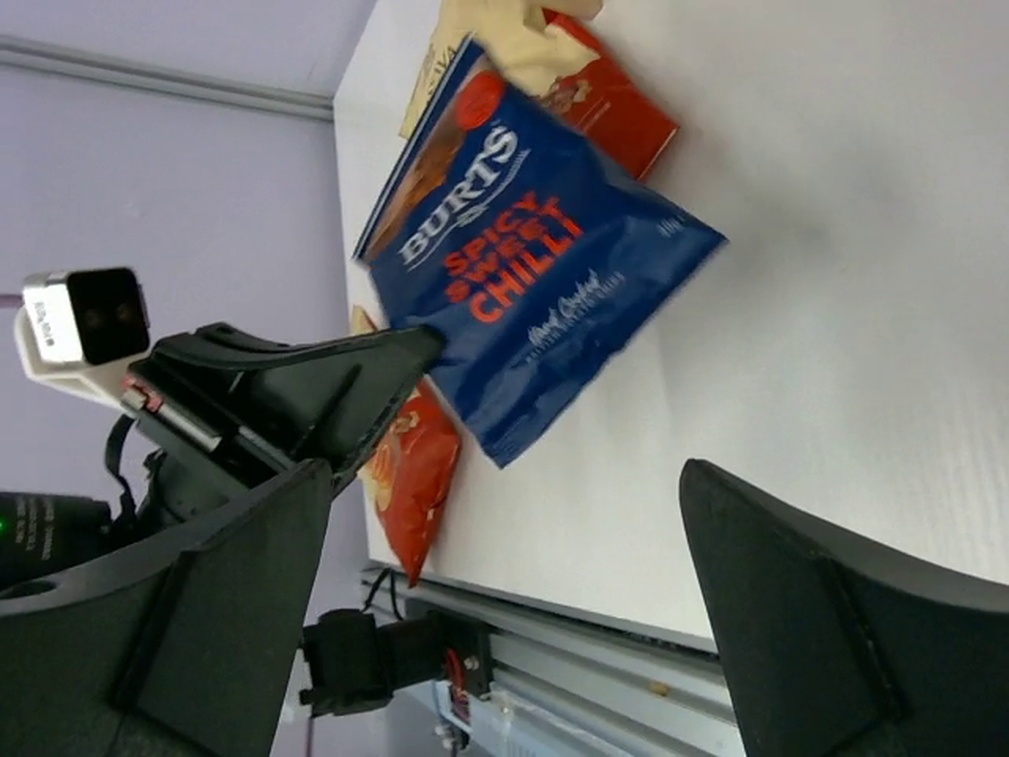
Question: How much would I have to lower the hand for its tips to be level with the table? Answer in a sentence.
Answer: The tips are 0.183 meters up.

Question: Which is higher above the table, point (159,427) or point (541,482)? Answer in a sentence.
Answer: Point (159,427) is higher.

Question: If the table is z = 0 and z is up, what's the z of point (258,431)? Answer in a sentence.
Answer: It's 0.217 meters up.

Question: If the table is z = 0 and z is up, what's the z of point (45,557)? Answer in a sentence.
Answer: It's 0.297 meters up.

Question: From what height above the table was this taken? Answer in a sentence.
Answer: It's 0.255 meters up.

